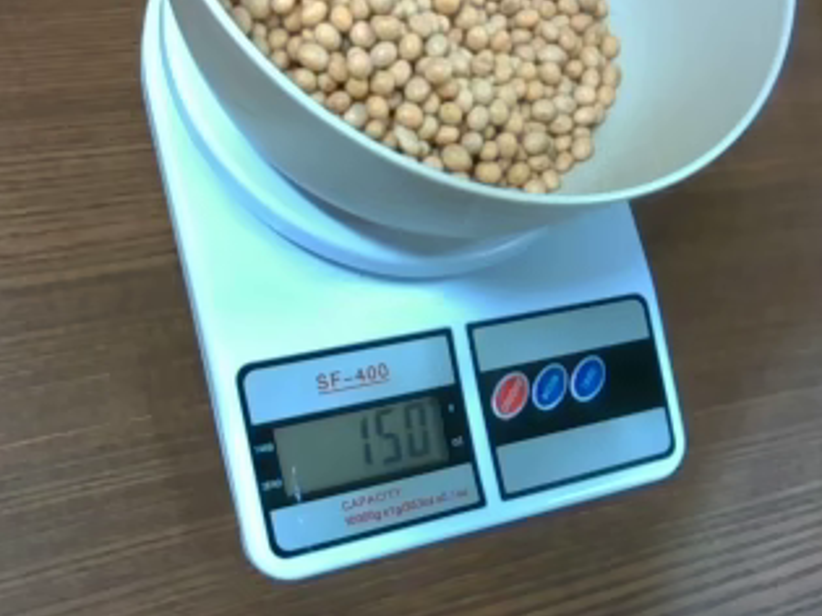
Looking at the gripper camera image, is the display narrower than 3 cm? True or false?
true
The spot occupied by the display at (x=345, y=450) is where the scale at (x=444, y=398) needs to end up; what move in the camera's left/right, up/down and forward/back directions gets it there? [cm]
left by 3.0 cm, down by 1.5 cm and back by 1.1 cm
